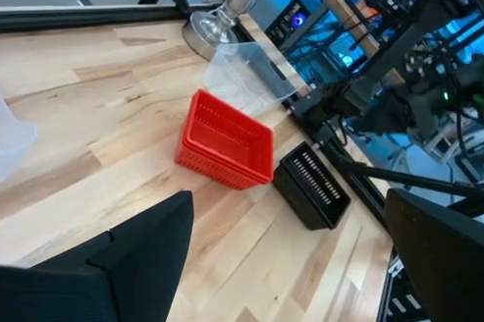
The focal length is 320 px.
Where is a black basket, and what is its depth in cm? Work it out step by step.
Position in the image: (323, 209)
Opposite edges: (284, 156), (337, 224)
Size in pixels = √((337 - 284)² + (224 - 156)²) = 86 px
True size ≈ 15.6 cm
Depth = focal length · true size / size in pixels = 320 · 15.6 / 86 = 58.0 cm
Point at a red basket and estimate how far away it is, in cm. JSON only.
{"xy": [225, 145], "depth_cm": 57.1}
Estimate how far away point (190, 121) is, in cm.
46.0
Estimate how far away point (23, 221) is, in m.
0.322
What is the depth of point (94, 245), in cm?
6.7
